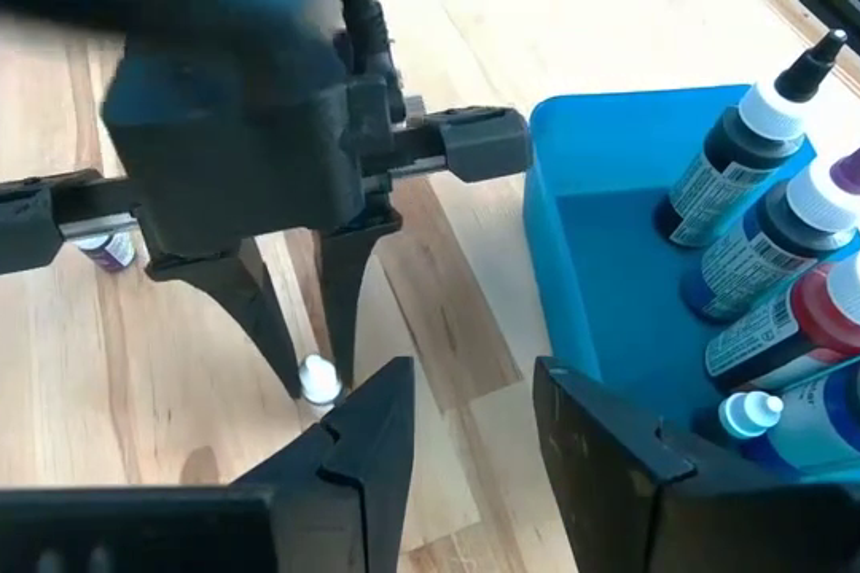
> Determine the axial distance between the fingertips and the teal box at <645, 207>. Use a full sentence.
In the gripper's forward direction, the gap from the tips to the teal box at <645, 207> measures 19.7 cm.
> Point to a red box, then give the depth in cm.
I don't see the red box anywhere in the frame.
